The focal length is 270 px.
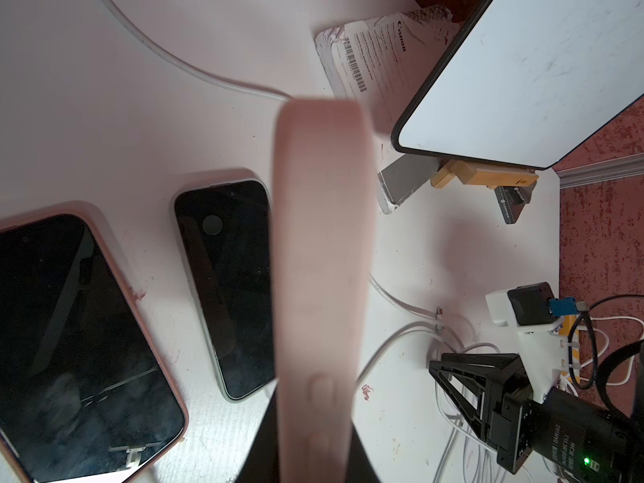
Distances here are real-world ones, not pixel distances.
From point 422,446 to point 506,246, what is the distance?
0.344 m

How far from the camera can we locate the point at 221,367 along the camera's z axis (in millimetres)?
188

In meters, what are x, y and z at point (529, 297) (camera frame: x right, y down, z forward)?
(0.185, 0.047, 0.254)

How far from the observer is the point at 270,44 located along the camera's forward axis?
237 millimetres

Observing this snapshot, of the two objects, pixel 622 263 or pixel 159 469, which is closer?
pixel 159 469

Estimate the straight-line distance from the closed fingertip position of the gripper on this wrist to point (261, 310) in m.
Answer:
0.120

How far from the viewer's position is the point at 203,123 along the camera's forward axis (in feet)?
0.652

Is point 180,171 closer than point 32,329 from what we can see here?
No

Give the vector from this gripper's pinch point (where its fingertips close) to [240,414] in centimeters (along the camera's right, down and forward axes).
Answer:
(-5.7, 7.3, 10.8)

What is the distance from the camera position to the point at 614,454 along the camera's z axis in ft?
0.698

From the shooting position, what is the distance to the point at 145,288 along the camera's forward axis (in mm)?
171

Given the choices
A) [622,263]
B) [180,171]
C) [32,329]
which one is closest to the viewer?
[32,329]

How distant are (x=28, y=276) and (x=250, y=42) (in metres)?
0.218

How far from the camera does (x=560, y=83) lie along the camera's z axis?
0.939 ft

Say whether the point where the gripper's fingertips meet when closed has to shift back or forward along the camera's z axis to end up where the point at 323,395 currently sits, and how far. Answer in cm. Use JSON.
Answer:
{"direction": "back", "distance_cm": 5.0}

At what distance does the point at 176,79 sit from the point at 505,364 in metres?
0.383

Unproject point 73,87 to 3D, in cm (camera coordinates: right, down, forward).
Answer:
(-15.1, -8.8, 15.5)

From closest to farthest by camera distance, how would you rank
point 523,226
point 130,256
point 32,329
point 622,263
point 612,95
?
1. point 32,329
2. point 130,256
3. point 612,95
4. point 523,226
5. point 622,263

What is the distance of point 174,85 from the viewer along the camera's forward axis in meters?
0.188

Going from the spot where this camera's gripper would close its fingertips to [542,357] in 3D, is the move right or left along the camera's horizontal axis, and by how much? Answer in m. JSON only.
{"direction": "right", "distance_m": 0.199}

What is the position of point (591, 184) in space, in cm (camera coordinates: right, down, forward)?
(65.8, -13.1, 70.5)

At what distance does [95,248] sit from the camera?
0.149m

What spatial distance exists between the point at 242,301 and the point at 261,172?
0.100 metres

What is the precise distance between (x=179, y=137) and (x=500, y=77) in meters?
0.263

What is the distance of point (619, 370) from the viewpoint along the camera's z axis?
1.927 feet

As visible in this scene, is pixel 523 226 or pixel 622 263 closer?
pixel 523 226

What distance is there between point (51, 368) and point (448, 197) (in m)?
0.429
